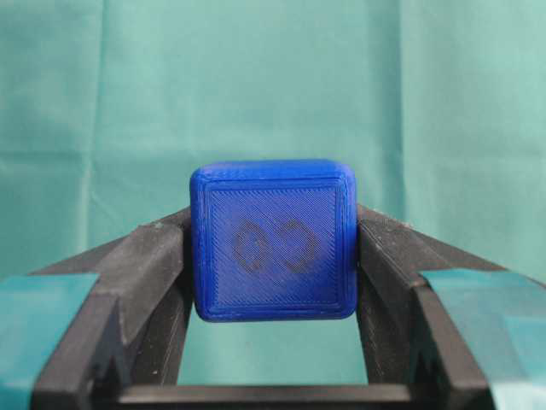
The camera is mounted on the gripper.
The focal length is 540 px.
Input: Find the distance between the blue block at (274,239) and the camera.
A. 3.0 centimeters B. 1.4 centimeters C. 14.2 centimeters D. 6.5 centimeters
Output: C
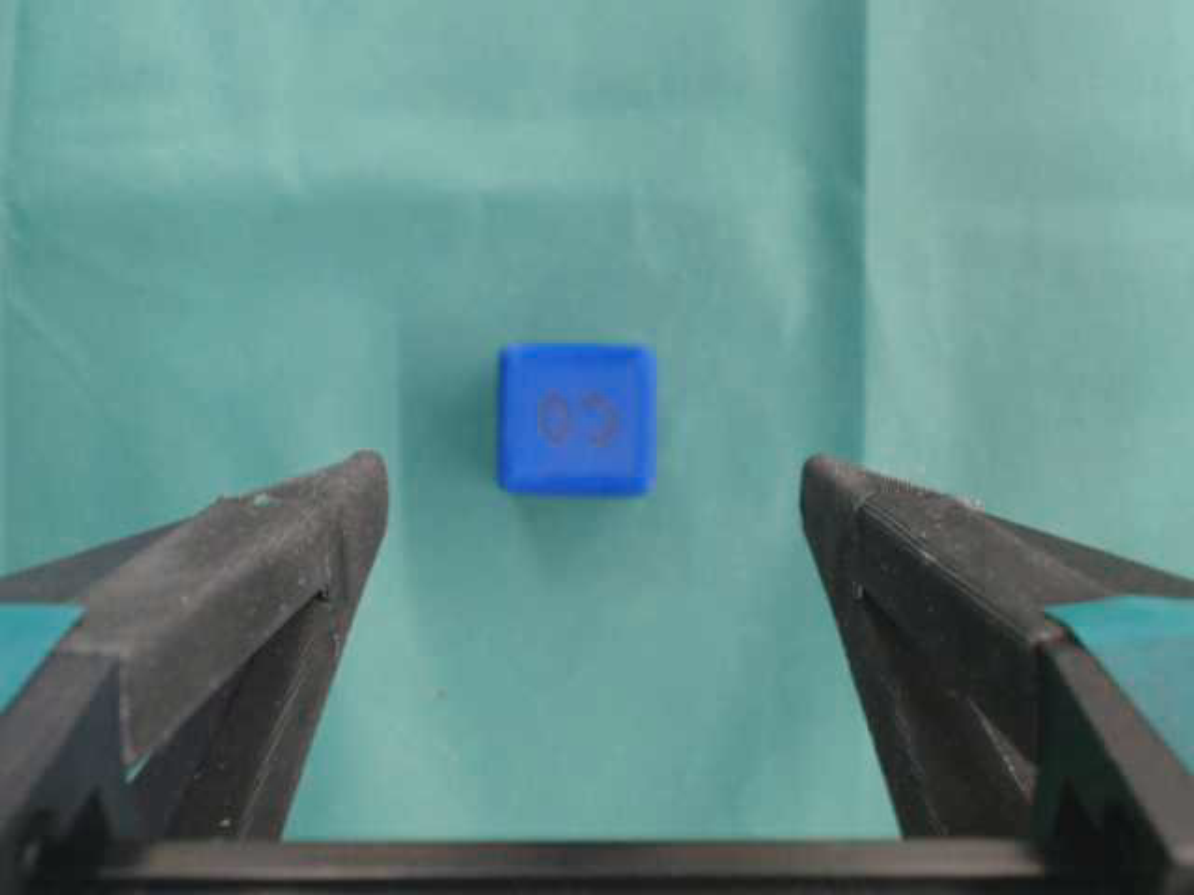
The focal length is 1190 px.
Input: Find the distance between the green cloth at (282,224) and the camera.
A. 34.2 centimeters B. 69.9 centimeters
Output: A
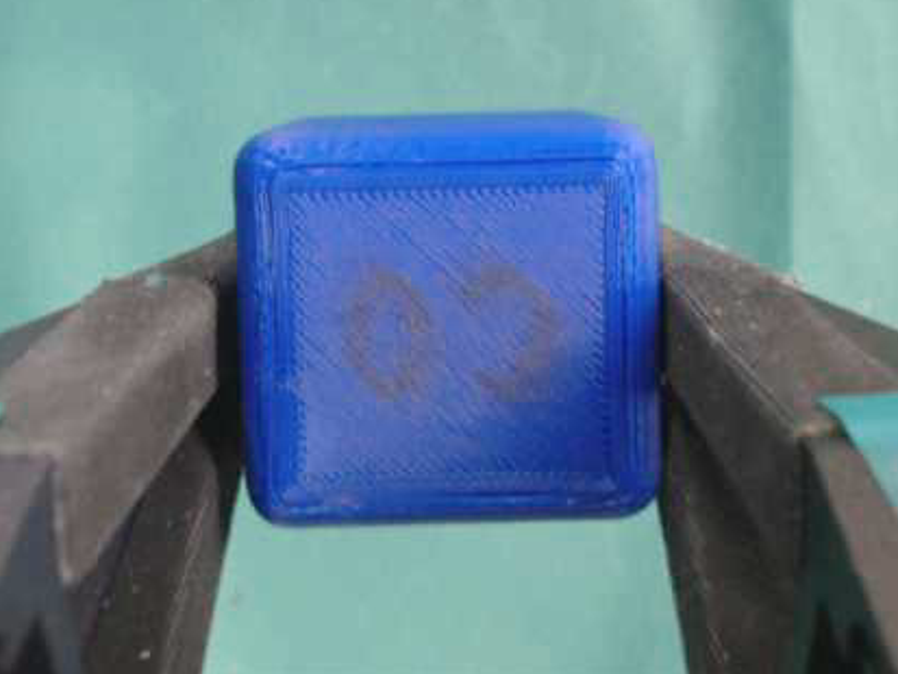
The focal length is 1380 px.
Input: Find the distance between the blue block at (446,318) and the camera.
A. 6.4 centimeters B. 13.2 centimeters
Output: B
